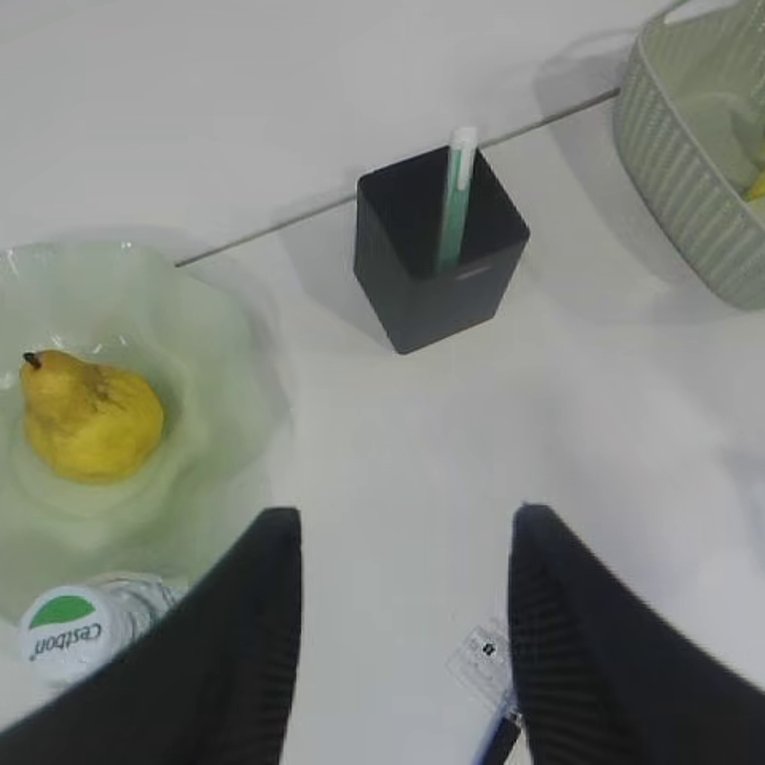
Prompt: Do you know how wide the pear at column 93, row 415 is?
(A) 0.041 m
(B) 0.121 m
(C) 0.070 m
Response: C

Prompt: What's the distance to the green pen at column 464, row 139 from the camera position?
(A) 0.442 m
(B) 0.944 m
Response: A

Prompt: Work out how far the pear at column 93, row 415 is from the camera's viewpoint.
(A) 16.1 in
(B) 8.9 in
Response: A

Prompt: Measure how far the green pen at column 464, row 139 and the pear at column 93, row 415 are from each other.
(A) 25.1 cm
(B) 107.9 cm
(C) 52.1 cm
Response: A

